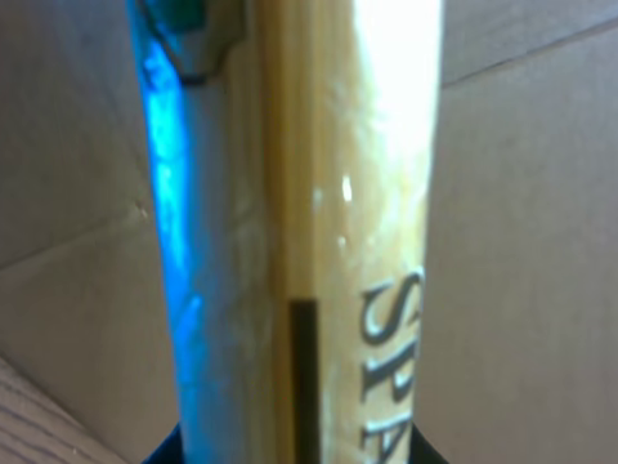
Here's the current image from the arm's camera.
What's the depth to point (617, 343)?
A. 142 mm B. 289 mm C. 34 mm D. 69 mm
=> B
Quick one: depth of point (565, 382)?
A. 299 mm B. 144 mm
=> A
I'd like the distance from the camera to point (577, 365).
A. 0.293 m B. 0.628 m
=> A
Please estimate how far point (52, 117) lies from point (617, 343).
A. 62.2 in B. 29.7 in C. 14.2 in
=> C
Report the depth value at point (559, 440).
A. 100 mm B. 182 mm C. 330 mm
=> C
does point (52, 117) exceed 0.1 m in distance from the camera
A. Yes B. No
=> A
